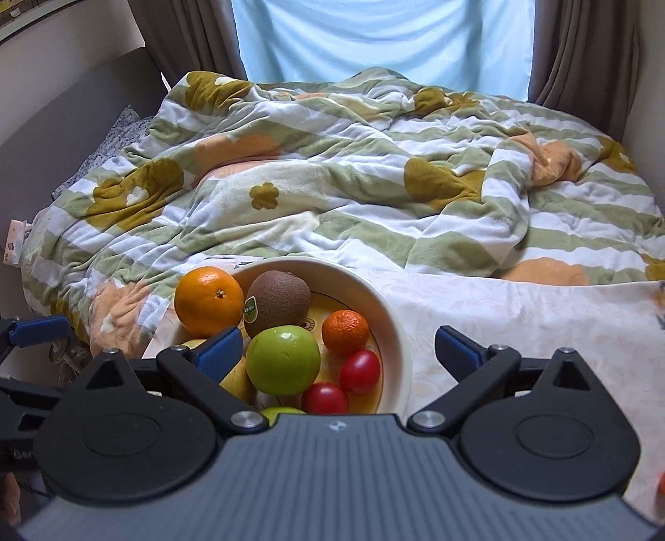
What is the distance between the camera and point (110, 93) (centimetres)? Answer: 90.5 centimetres
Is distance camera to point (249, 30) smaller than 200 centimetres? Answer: yes
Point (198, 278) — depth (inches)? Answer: 8.6 inches
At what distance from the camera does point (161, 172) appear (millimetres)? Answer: 745 millimetres
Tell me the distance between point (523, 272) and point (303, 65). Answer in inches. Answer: 50.4 inches
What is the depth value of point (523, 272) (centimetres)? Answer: 43.9 centimetres
